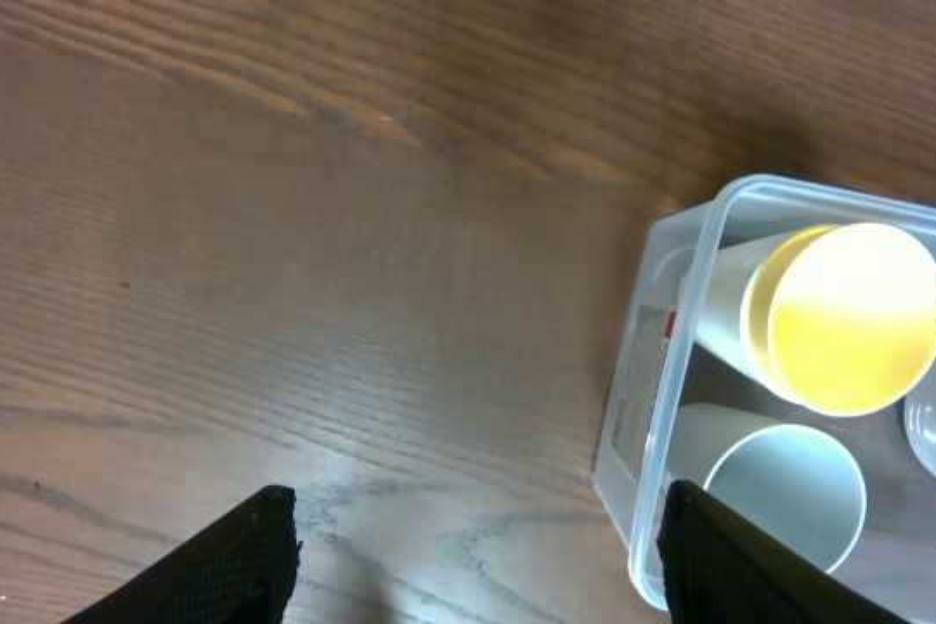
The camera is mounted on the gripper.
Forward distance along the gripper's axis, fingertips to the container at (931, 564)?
About 17.8cm along the axis.

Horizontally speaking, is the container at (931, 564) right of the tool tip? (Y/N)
Y

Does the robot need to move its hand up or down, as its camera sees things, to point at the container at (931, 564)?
I'd say down.

